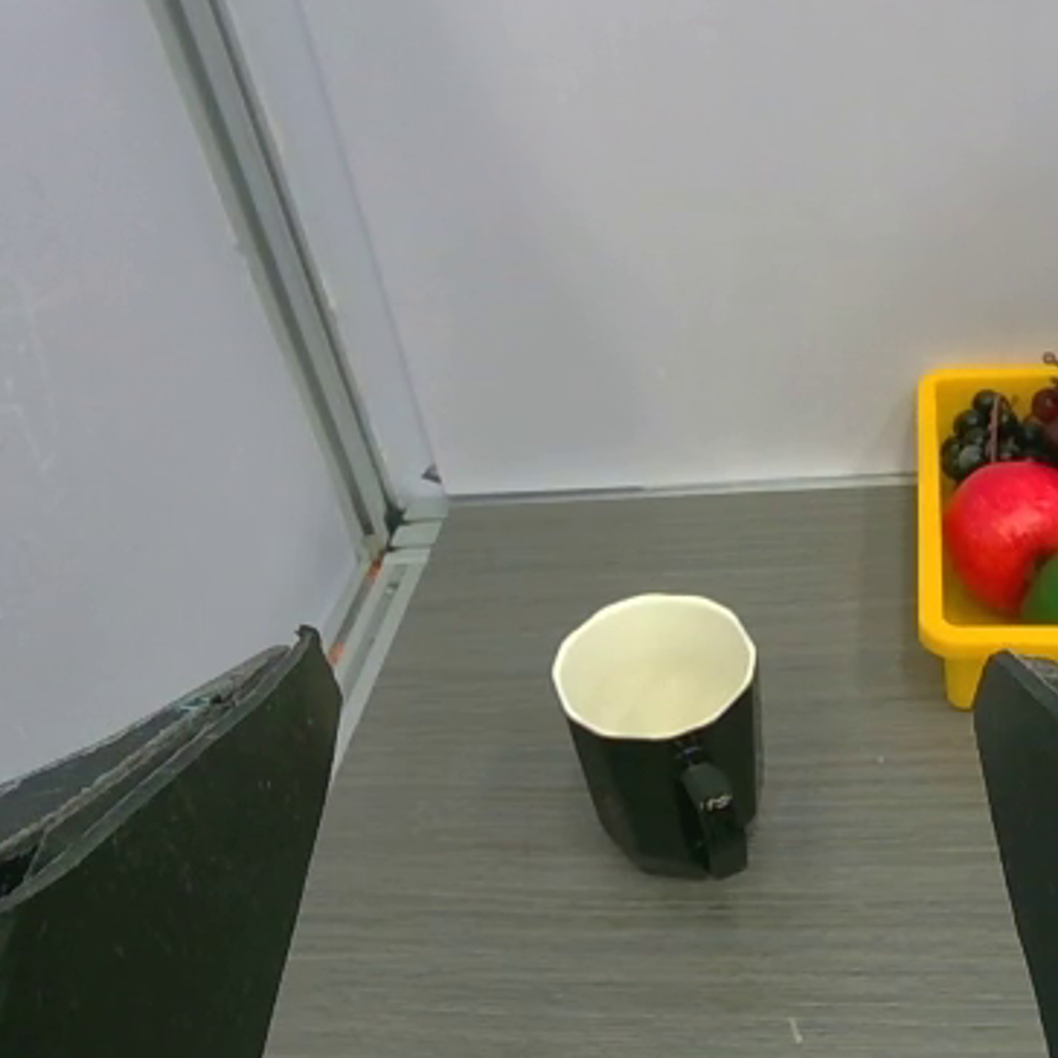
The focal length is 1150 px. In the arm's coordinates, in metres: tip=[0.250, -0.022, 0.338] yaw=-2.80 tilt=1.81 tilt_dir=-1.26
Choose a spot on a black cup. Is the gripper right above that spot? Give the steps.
Black cup: pixel (658, 675)
Going straight down, the gripper lands: below the image
Offset right in the image ~ -0.039 m
Offset up in the image ~ 0.264 m
Image right, in the arm's axes = (cos(yaw), sin(yaw)) = (cos(-2.80), sin(-2.80)) = (-0.942, -0.335)
Image up, in the arm's axes = (-sin(yaw), cos(yaw)) = (0.335, -0.942)
Move = offset right * image right + offset up * image up = -0.039 * (-0.942, -0.335) + 0.264 * (0.335, -0.942) = (0.125, -0.236) m
New position = tip + move = (0.250, -0.022) + (0.125, -0.236) = (0.375, -0.258) m
Distance to move = sqrt(0.125**2 + (-0.236)**2) = 0.267 m
Lined up (within 0.02 m)? 0.267 >= 0.02, so no
